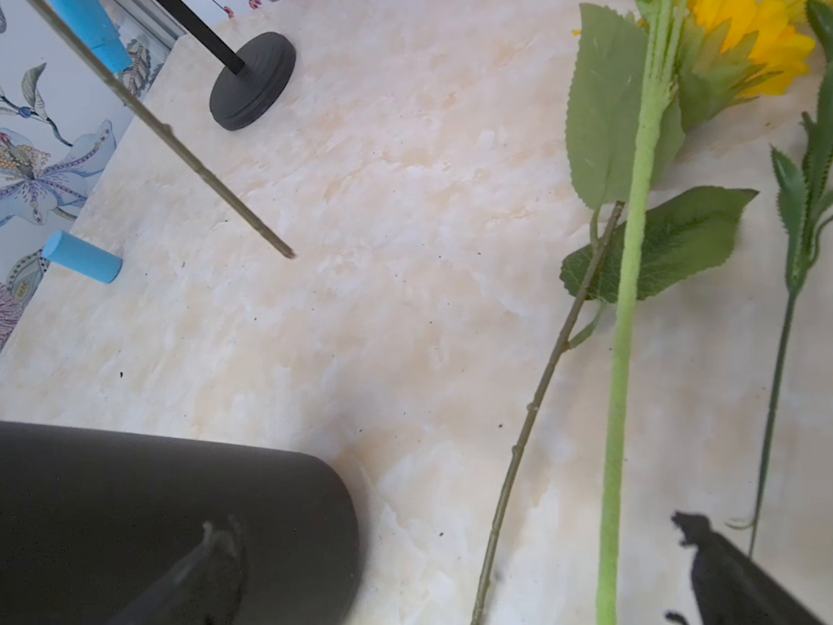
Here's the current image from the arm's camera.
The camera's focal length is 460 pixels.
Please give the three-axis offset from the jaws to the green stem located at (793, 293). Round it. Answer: 5 inches right, 0 inches up and 4 inches forward from the fingertips.
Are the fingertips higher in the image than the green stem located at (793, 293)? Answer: No.
